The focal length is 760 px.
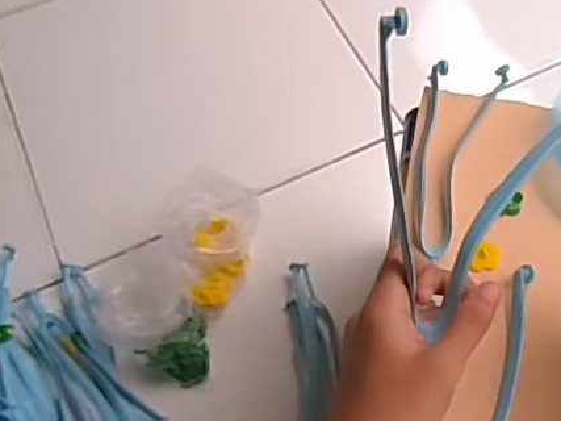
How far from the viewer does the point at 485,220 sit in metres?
0.374

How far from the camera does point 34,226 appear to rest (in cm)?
82.4

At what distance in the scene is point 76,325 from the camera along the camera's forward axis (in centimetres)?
76.2

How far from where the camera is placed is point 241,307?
2.468 feet

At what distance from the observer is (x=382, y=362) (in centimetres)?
34.2

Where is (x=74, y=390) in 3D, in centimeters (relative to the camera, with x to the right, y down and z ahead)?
(-18.3, 16.0, 72.6)

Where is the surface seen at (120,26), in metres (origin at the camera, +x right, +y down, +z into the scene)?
(-0.207, -0.242, 1.015)

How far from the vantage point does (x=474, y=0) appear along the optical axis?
40.91 inches

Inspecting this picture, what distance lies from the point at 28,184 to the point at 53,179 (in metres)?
0.026

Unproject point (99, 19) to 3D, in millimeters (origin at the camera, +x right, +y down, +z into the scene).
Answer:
(-234, -252, 1018)

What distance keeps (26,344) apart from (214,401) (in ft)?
0.602

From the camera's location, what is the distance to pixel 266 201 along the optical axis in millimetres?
764

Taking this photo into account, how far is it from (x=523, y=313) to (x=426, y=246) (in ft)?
0.247

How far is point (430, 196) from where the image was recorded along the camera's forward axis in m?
0.516

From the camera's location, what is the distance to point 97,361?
2.422 feet
